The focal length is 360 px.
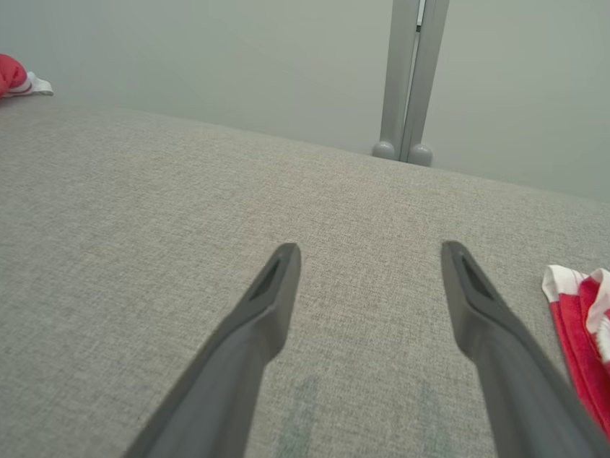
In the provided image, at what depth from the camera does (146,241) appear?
0.21m

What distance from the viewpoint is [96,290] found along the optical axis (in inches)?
7.14

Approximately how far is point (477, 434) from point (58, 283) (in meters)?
0.20

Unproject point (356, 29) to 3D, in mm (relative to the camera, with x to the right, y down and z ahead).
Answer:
(74, -285, 497)

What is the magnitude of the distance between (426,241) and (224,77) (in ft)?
1.77

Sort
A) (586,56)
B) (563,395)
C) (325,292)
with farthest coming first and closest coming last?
(586,56), (325,292), (563,395)

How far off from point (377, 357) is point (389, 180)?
0.15 m

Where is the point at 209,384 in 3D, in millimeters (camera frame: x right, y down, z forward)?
(-17, 28, 67)

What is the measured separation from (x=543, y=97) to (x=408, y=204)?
0.38m

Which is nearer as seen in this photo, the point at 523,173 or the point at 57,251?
the point at 57,251

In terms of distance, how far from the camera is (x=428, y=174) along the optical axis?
288 mm

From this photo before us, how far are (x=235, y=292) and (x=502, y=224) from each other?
0.17 metres

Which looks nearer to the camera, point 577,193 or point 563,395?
point 563,395

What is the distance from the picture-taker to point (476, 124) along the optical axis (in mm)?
513

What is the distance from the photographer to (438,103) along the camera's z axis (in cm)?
51.8

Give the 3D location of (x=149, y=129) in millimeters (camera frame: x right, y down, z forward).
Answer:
(-137, -88, 335)

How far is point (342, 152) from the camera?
312 mm

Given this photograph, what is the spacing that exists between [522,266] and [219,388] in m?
0.18

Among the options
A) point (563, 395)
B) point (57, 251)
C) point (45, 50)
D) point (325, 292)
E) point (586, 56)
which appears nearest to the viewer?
point (563, 395)

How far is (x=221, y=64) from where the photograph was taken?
2.004ft

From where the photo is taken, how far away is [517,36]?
425mm

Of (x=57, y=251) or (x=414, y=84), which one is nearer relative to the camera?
(x=57, y=251)

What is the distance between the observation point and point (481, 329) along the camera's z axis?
0.245 ft
